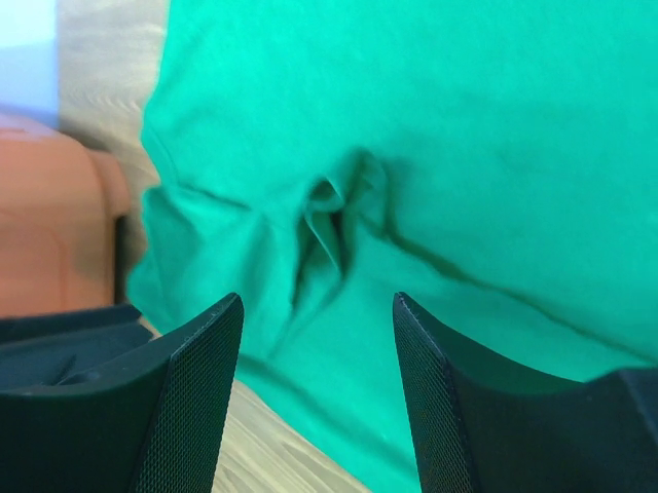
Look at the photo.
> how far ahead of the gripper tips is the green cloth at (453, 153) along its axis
64mm
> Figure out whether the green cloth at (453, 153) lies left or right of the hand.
Right
